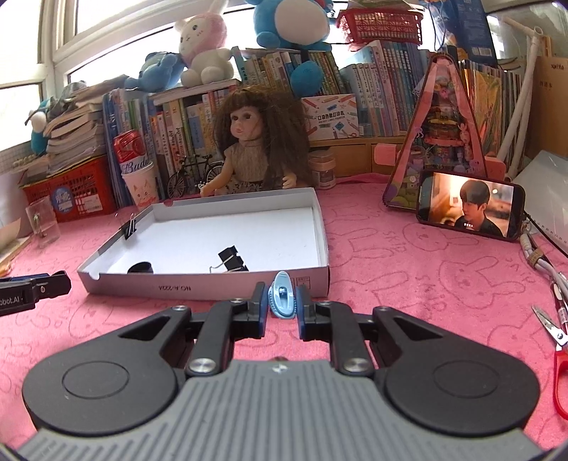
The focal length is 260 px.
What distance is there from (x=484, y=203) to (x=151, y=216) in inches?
21.69

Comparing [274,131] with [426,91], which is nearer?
[426,91]

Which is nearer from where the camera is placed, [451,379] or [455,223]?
[451,379]

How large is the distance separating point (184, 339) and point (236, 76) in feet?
2.071

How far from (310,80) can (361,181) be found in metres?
0.244

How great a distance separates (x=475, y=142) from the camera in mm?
293

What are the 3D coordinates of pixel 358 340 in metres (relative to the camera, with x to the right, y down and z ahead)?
(0.022, 0.032, 0.068)

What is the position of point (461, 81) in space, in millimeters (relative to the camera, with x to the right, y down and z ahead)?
(249, -200, 262)

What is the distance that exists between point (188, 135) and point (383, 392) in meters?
0.636

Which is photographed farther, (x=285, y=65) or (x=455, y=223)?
(x=285, y=65)

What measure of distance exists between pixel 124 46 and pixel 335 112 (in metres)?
0.734

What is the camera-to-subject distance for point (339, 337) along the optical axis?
0.071 metres

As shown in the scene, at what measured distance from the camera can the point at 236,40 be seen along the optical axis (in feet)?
1.843

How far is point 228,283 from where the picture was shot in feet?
0.793

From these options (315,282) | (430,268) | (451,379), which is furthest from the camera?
(430,268)

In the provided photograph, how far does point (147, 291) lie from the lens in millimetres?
255

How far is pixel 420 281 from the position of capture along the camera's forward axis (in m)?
0.242

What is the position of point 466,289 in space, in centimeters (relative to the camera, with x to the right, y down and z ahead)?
(18.8, 6.4, 21.5)

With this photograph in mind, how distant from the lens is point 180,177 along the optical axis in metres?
0.585

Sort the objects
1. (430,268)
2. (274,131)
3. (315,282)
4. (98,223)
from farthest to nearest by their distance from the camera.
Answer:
(98,223) > (274,131) > (430,268) > (315,282)

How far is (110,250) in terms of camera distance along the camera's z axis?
0.330 meters

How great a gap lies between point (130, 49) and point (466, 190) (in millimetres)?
972

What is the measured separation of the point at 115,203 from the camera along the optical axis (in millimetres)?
594
